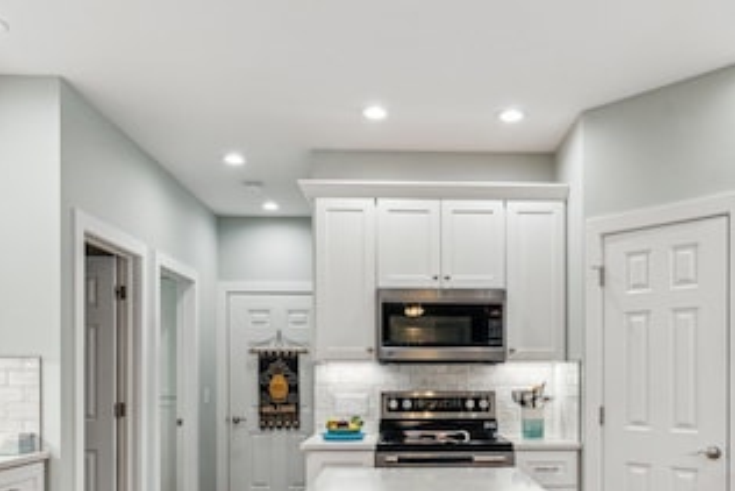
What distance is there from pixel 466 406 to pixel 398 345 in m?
0.62

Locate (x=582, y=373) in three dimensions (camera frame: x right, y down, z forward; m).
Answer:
(1.21, 0.72, 3.70)

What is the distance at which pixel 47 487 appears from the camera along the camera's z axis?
3366 mm

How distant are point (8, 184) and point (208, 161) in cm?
155

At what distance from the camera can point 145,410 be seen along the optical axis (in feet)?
14.8

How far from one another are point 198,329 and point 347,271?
1.93 metres

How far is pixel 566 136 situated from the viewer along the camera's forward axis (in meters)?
4.32

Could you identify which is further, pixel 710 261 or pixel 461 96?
pixel 461 96

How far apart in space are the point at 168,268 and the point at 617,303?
3.19 meters

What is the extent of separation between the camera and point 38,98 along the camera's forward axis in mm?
3656

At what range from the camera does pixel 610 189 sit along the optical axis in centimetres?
376

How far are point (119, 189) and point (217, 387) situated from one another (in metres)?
2.30

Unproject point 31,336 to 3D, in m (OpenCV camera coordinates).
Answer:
(-1.59, 0.46, 3.45)

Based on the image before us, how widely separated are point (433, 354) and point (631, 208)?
141cm

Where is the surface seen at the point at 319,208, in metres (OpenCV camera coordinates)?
(-0.28, -0.21, 4.40)

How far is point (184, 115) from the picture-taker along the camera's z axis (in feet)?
13.6

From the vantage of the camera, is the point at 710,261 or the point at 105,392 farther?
the point at 105,392

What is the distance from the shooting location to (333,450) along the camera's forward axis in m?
3.79

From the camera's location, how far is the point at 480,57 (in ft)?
10.9

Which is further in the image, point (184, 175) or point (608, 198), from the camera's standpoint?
point (184, 175)

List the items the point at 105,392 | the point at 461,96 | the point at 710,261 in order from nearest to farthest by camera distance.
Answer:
the point at 710,261 < the point at 461,96 < the point at 105,392

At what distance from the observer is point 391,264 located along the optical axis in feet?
14.1

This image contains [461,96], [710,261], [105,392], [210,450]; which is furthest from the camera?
[210,450]
